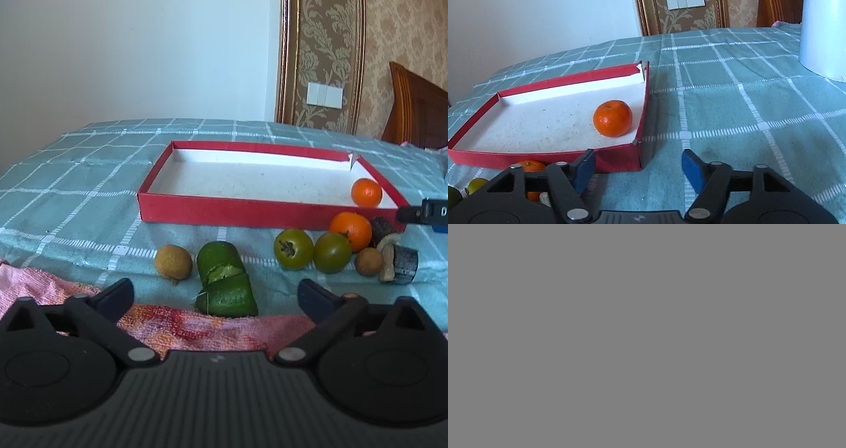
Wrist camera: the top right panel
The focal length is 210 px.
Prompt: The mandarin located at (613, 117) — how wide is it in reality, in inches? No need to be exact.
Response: roughly 2 in

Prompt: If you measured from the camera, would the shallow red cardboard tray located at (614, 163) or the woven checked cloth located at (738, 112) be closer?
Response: The shallow red cardboard tray is nearer the lens.

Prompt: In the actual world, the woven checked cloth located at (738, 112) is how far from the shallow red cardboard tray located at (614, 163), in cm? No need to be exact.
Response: Estimated: 15 cm.

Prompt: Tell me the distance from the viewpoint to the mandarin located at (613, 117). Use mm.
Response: The depth is 218 mm.

